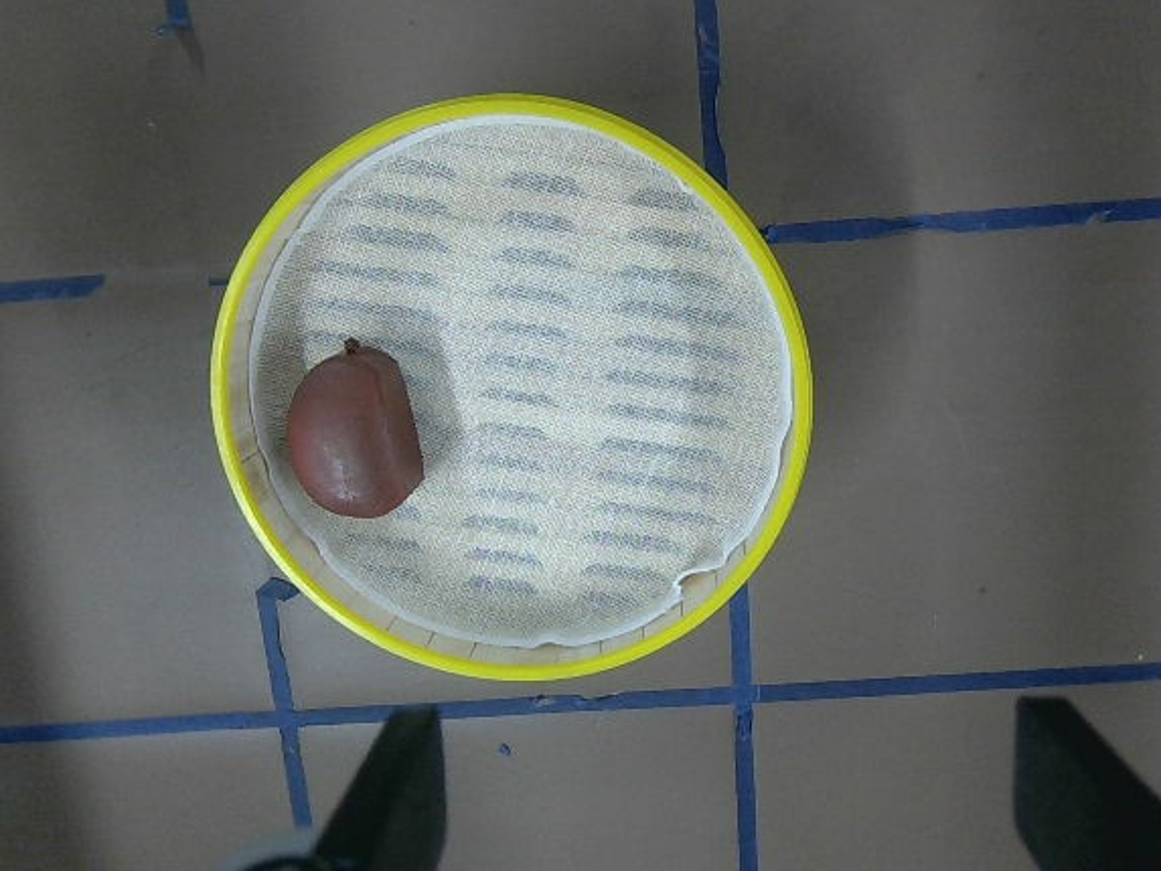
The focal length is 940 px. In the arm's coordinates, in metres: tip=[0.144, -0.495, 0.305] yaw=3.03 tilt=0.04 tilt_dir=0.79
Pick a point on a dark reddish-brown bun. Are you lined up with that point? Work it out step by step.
Dark reddish-brown bun: pixel (355, 434)
Spot straight below the gripper: (695, 452)
Gap right in the image ≈ -0.126 m
Gap up in the image ≈ 0.016 m
Image right, in the arm's axes = (cos(yaw), sin(yaw)) = (cos(3.03), sin(3.03)) = (-0.994, 0.111)
Image up, in the arm's axes = (-sin(yaw), cos(yaw)) = (-0.111, -0.994)
Move = gap right × image right + gap up × image up = -0.126 × (-0.994, 0.111) + 0.016 × (-0.111, -0.994) = (0.123, -0.030) m
Goal = tip + move = (0.144, -0.495) + (0.123, -0.030) = (0.267, -0.525) m
Length of the move = √(0.123² + (-0.030)²) = 0.127 m
Lined up (within 0.02 m)? 0.127 ≥ 0.02, so no
